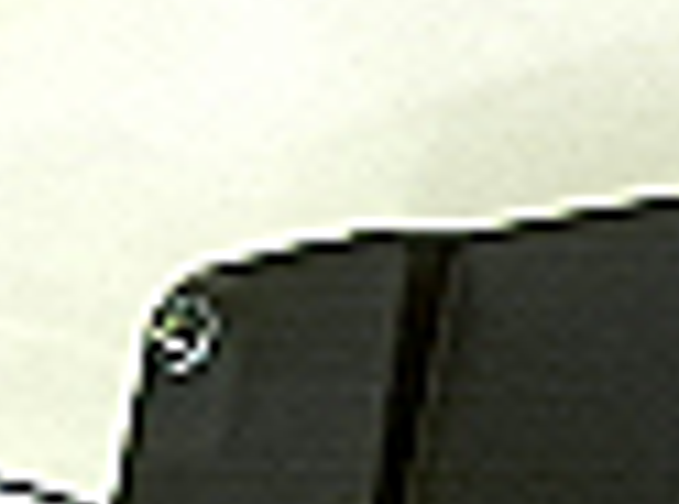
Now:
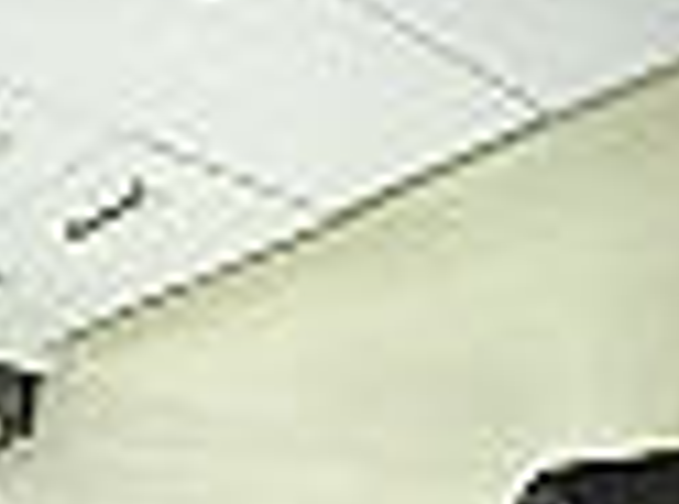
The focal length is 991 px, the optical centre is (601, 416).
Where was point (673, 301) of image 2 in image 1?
[371, 115]
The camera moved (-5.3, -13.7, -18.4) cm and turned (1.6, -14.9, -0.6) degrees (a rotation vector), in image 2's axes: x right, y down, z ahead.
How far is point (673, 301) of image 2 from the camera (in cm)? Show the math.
Match in image 1: (371, 115)
Lens distortion: small
With the camera's turn undone = (371, 115) rotated by (-1.6, 14.9, 0.6) degrees = (636, 151)
Shift in y = 151 − 301 = -150 px
Pixels from centre = 151 − 416 = -265 px
Depth = (focal length × move down − pixels from centre × move ahead) / shift = (991 × (-13.7) − (-265) × (-18.4)) / (-150) = (-13576.7 − 4876) / (-150) = -18452.7 / (-150) = 123.0 cm
